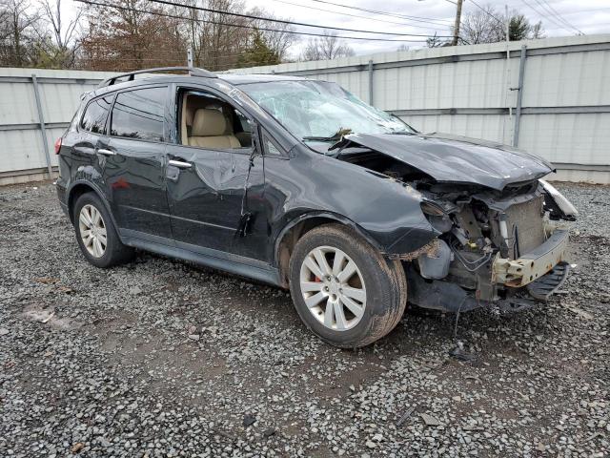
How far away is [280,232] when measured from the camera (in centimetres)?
319

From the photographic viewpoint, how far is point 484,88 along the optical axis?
30.5 feet

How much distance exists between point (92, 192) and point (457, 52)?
25.3 feet

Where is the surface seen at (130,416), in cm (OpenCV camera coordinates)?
(-93, 100, 248)

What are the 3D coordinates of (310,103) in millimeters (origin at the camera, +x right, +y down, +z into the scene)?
(43, -1023, 3801)

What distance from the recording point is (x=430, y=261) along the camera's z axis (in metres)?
2.78

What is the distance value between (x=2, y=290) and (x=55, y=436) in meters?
2.56

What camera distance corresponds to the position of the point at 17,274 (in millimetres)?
4762

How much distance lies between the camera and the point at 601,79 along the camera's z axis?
322 inches

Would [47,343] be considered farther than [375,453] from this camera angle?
Yes

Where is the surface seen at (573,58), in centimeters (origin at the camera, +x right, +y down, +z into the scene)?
(483, -306, 838)

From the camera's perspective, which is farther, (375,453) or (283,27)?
(283,27)

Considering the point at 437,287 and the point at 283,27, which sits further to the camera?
the point at 283,27

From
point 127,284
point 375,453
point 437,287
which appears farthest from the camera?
point 127,284

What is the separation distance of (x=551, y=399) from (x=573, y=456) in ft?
1.43

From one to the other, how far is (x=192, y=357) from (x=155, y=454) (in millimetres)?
898

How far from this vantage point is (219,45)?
92.1 feet

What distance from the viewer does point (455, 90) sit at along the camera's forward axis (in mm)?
9617

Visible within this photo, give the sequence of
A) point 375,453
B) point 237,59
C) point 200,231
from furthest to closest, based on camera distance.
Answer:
1. point 237,59
2. point 200,231
3. point 375,453

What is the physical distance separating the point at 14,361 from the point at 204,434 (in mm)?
1608

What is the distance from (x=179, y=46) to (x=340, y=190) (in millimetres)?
26653

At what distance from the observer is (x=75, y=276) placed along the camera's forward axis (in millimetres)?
4660

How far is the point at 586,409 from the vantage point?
243 centimetres
